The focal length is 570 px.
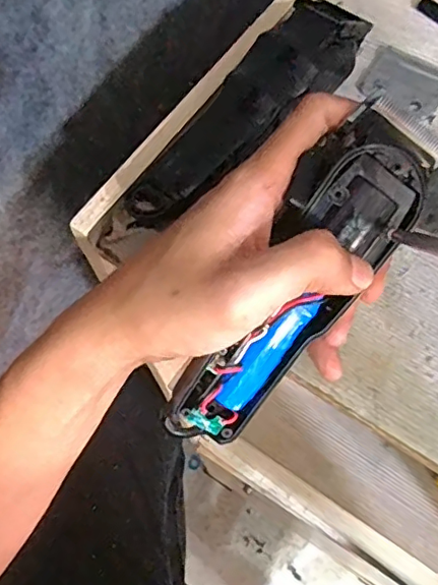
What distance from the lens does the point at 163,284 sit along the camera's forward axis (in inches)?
9.04

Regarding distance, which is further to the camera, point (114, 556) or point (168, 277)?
point (114, 556)

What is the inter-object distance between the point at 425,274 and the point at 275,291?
0.380 feet

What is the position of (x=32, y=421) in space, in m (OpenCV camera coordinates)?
(-0.091, 0.063, 0.275)

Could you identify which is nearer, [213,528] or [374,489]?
[374,489]

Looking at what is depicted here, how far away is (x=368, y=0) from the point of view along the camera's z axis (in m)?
0.376

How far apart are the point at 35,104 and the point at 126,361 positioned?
0.263m

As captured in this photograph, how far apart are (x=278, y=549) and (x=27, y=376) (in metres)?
0.934

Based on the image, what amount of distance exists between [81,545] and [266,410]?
0.238 meters

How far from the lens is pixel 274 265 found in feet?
0.693

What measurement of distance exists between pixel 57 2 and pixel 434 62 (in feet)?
0.840

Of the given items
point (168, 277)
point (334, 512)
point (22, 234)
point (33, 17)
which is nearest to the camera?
point (168, 277)

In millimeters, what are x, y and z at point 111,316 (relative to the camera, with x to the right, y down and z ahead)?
(-46, 10, 243)

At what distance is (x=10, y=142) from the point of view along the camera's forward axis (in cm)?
42.9

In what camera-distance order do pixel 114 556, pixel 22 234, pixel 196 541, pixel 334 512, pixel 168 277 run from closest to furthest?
pixel 168 277 → pixel 22 234 → pixel 114 556 → pixel 334 512 → pixel 196 541

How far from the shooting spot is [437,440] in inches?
10.09

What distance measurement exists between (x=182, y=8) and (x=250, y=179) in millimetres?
359

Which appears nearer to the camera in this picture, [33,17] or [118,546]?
[33,17]

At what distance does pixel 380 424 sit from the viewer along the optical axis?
262 millimetres

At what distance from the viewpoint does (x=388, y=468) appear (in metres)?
0.508

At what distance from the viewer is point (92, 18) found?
441mm

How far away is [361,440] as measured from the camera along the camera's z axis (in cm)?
51.5

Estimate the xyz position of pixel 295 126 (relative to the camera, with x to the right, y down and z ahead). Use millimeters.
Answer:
(32, -70, 242)
